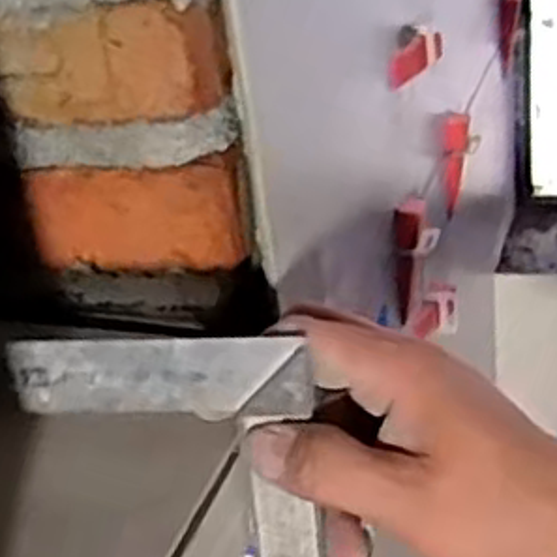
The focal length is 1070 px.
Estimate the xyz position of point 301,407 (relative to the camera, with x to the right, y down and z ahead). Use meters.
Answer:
(0.008, 0.045, 0.369)

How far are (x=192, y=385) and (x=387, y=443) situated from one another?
0.07m

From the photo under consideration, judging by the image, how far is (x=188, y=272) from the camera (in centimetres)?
45.1

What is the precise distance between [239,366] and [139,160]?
0.11m

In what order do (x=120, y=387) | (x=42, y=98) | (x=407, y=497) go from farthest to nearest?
(x=42, y=98) > (x=120, y=387) > (x=407, y=497)

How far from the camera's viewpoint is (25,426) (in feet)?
1.26

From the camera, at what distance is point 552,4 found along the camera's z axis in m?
1.04

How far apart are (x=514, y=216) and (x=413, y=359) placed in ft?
2.57

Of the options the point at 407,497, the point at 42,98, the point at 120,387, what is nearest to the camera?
the point at 407,497

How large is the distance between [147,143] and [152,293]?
0.07 m

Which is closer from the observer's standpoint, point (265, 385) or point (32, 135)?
point (265, 385)

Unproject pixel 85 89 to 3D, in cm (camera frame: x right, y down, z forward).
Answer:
(-7.4, -7.2, 42.2)

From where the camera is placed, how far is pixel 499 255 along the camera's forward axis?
104.9 cm

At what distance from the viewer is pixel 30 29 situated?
416 mm

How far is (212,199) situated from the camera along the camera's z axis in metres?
0.43

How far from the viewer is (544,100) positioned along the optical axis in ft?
3.55

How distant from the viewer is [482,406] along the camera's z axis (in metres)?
0.36

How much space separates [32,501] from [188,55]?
17.0 cm

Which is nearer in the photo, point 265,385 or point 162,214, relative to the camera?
point 265,385

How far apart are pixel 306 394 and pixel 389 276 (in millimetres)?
247

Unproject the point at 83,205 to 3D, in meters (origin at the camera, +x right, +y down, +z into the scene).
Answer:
(-0.080, -0.030, 0.448)

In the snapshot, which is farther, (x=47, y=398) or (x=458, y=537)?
(x=47, y=398)

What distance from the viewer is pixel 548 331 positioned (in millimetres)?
997
